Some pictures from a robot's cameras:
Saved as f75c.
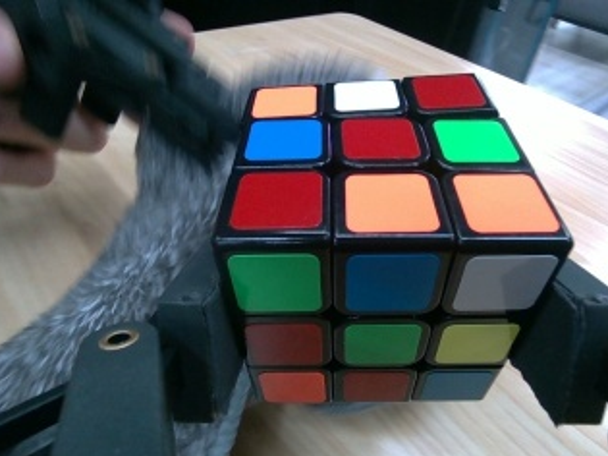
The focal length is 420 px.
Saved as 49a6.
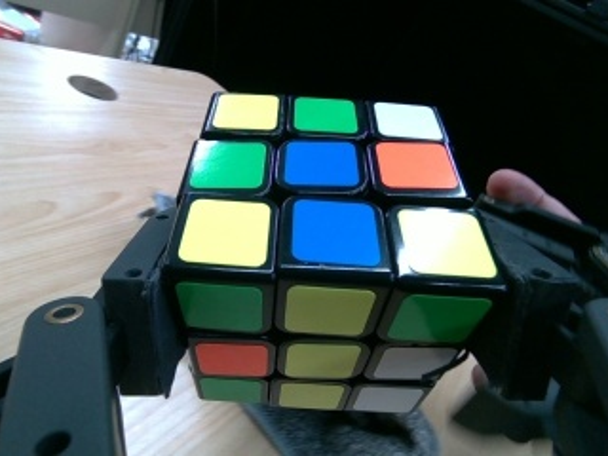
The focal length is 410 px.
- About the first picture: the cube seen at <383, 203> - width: 0.055 m
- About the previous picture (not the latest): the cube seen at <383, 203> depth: 0.069 m
